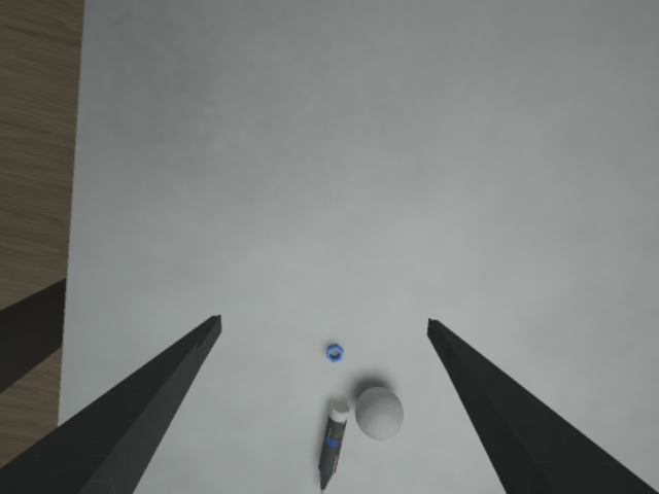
Find the real distance, not the image one, between the nut at 335,357 and point 423,172. Use centimeters.
Answer: 16.5
What distance separates the marker at 333,442 from the camera? Use centimeters.
Answer: 30.3
Compare the depth of point 46,281 and point 541,121; which is closer to the camera?
Answer: point 541,121
How far is the nut at 335,357 from where the picture was taken? Use centimeters.
Answer: 29.7
At what distance from the camera does the ball at 379,413 appear? Use centimeters.
Answer: 27.5
dist the ball at 379,413 to point 541,121? Use centimeters.
Answer: 24.9
